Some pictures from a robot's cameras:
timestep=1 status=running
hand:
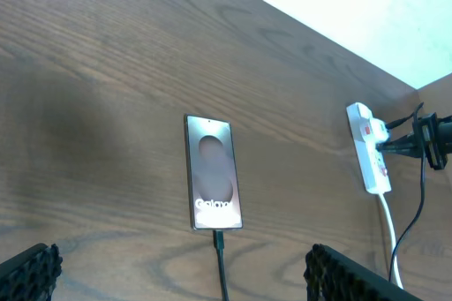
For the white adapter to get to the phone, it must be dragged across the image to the left.
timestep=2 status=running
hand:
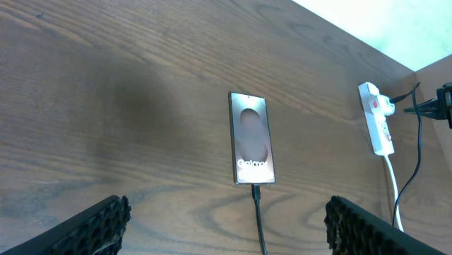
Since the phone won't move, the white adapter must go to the left in the image to meet it.
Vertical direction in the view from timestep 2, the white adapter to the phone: down.
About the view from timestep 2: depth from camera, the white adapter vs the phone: farther
